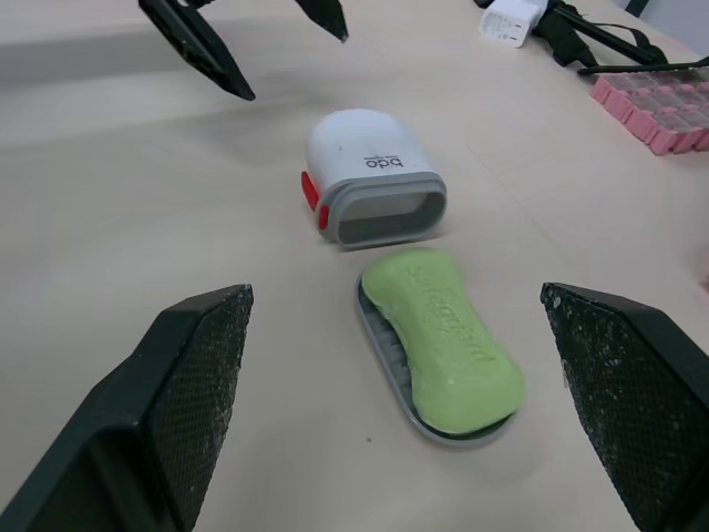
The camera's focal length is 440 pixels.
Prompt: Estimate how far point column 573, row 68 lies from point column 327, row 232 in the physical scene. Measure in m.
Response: 0.390m

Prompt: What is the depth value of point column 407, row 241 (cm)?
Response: 25.8cm

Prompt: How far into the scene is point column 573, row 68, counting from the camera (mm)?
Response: 467mm

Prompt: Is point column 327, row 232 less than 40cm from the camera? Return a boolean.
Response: true

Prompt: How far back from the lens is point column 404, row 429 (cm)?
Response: 17.9cm

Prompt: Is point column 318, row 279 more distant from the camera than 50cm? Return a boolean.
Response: false

